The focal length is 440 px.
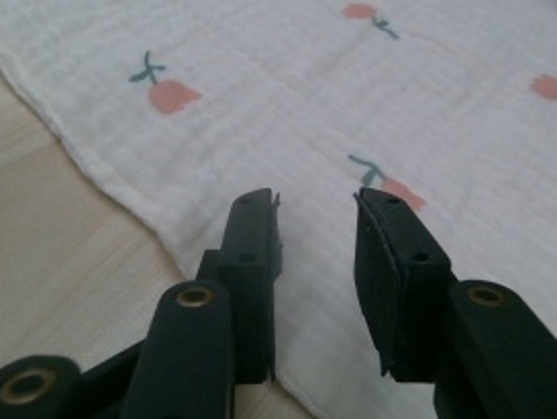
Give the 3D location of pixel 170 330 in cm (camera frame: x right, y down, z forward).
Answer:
(-1.5, 1.6, 6.1)

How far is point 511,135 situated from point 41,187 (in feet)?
0.554

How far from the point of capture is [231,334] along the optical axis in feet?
0.201

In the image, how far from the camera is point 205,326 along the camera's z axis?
6.2cm

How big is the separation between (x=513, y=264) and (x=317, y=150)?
74 mm

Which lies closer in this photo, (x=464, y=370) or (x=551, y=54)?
(x=464, y=370)

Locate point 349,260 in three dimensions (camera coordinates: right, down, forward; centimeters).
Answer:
(2.1, 1.5, 13.4)

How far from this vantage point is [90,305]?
11.3 centimetres

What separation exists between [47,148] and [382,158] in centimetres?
10.9

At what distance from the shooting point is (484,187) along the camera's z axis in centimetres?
15.9

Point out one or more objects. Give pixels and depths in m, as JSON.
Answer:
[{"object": "cloth", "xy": [411, 84], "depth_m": 0.179}]

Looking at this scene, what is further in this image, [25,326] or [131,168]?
[131,168]

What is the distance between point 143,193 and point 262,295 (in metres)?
0.072

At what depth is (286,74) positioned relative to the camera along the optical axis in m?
0.168

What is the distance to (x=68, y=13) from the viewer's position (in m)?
0.162

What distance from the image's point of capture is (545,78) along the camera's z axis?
0.198 metres

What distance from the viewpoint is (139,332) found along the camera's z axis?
112mm

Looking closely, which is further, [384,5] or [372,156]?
[384,5]
